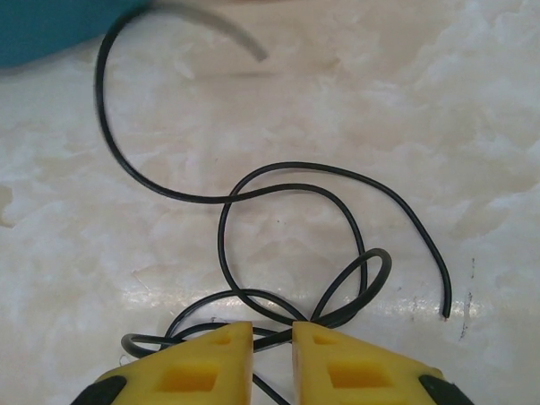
Comparing how far the spot at 535,374 and the spot at 16,314 are from the camera, the nearer is the spot at 535,374.
Seen from the camera, the spot at 270,114 lies at a depth of one hundred ninety-eight millimetres.
Taking the spot at 375,323 as the reference, the spot at 441,40 is farther away by thirty millimetres.
The spot at 375,323 and the spot at 270,114 sit about one hundred twenty-two millimetres from each other.
The spot at 418,157 is at a depth of one hundred eighty-three millimetres.
Straight-line distance, the spot at 16,314 to the spot at 317,189: one hundred seventy-six millimetres.
